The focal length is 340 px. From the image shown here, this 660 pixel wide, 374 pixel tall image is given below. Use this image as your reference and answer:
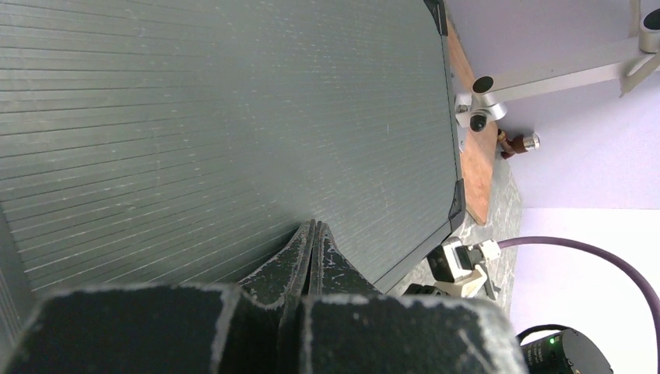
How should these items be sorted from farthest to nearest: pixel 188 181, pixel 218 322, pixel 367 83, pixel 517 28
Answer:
1. pixel 517 28
2. pixel 367 83
3. pixel 188 181
4. pixel 218 322

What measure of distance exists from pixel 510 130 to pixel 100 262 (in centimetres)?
81.7

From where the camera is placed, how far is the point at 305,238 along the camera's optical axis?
11.8cm

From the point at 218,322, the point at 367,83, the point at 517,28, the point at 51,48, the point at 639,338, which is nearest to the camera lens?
the point at 218,322

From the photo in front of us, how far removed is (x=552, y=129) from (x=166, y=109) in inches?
31.52

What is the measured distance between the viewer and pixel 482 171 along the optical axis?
2.068 feet

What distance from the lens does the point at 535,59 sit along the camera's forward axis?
577 millimetres

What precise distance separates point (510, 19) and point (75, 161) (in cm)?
63.4

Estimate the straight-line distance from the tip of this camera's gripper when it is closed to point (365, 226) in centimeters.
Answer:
4.4

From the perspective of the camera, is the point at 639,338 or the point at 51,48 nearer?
the point at 51,48

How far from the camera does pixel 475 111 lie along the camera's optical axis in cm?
48.6

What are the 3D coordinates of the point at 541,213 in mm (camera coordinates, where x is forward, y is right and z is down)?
(928, 592, 69)

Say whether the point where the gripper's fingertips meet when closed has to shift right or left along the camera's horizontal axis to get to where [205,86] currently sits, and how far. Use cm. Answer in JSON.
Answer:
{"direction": "left", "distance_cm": 3.6}

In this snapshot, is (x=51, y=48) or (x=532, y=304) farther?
(x=532, y=304)

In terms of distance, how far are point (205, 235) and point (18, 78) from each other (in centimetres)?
6.3

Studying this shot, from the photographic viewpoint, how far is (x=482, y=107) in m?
0.478

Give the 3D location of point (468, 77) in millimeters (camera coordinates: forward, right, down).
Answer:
(576, 241, -192)

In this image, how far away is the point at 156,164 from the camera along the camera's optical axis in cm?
10.1

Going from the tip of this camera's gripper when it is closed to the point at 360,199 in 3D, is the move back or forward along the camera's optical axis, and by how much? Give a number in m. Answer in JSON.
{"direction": "forward", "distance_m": 0.033}

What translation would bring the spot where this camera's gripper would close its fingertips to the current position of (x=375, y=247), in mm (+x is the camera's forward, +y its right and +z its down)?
(42, 33, 16)

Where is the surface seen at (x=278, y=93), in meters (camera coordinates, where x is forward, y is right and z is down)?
(0.140, -0.021, -0.040)

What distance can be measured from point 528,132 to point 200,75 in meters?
0.787

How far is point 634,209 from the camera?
2.651 ft

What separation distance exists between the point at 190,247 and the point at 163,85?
0.052 metres

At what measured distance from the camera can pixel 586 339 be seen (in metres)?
0.271

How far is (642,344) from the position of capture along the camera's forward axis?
67.9 centimetres

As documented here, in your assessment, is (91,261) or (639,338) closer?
(91,261)
